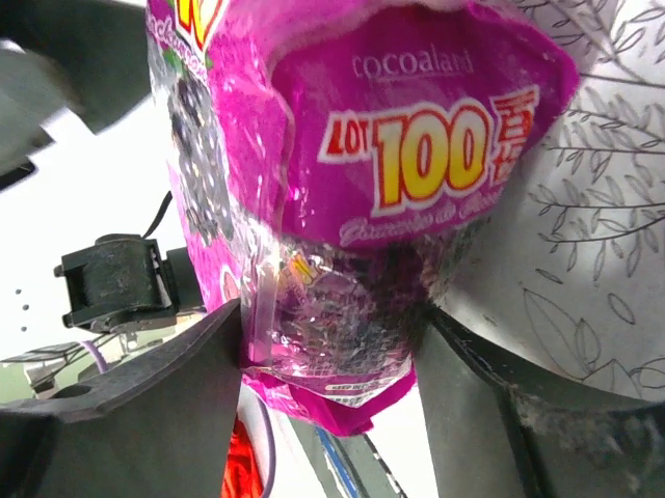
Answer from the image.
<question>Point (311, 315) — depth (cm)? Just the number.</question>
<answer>11</answer>
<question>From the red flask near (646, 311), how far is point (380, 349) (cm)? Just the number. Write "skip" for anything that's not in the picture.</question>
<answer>skip</answer>
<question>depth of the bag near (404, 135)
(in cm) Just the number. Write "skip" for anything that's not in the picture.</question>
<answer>8</answer>
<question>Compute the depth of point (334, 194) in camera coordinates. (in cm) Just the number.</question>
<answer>9</answer>
